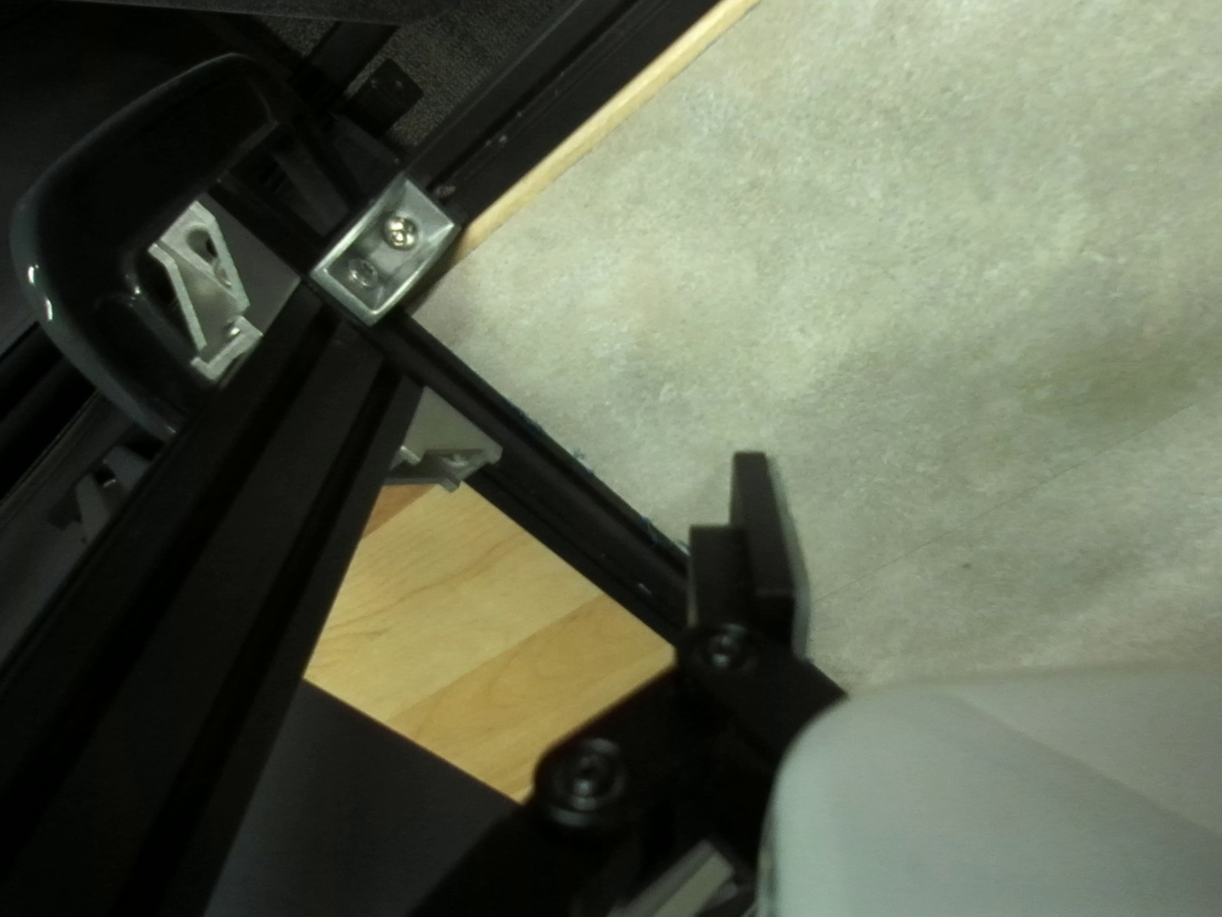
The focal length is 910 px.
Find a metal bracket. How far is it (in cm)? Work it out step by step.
Pixel: (387, 251)
Edges: (340, 303), (432, 201)
Size in the image = √((432 − 340)² + (303 − 201)²) = 137 px
Physical size ≈ 3.4 cm
Distance from the camera = focal length × physical size / size in the image = 910 × 3.4 / 137 = 22.6 cm
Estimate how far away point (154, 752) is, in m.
0.137
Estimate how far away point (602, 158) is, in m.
0.222
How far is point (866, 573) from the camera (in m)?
0.311
